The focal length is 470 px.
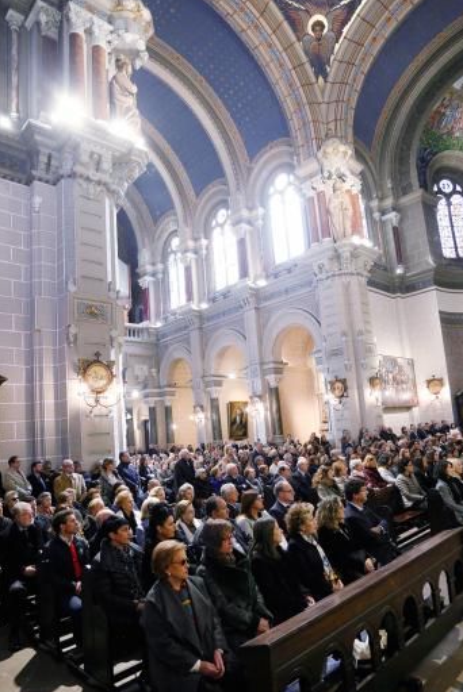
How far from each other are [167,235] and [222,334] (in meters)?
6.50

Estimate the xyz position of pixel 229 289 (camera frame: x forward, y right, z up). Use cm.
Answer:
(1852, -6, 216)

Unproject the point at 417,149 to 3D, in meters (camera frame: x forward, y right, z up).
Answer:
(19.70, 7.72, 8.10)

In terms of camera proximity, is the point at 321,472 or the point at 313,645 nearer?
the point at 313,645

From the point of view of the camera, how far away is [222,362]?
64.3 ft

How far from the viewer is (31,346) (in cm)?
850

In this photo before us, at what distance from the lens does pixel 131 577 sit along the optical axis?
10.1 ft

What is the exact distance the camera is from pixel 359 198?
53.5 ft

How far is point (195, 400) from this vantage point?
63.1ft

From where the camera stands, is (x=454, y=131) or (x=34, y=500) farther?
(x=454, y=131)

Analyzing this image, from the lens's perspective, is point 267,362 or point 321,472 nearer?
point 321,472

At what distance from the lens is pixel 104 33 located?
1002 centimetres

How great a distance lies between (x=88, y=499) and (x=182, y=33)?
16259 millimetres

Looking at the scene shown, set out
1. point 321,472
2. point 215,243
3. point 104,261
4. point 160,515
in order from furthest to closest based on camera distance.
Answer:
1. point 215,243
2. point 104,261
3. point 321,472
4. point 160,515

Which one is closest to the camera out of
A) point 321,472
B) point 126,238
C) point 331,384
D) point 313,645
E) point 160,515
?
point 313,645

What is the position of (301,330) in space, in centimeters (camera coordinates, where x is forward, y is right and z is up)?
(1805, 270, 57)

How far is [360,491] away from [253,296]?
13715 millimetres

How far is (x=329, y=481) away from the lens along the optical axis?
17.5 ft

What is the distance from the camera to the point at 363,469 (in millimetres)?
7012

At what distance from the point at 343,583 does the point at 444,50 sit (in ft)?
67.4

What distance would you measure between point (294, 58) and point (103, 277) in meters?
12.1

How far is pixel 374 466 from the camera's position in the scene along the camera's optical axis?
281 inches

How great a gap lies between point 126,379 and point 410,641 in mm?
18489
